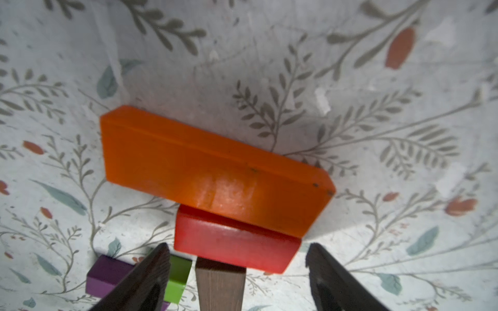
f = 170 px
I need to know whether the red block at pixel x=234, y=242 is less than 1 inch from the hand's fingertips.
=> yes
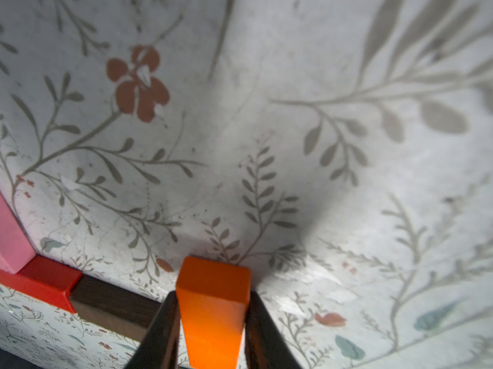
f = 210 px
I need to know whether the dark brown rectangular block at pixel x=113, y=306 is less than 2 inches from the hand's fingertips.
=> no
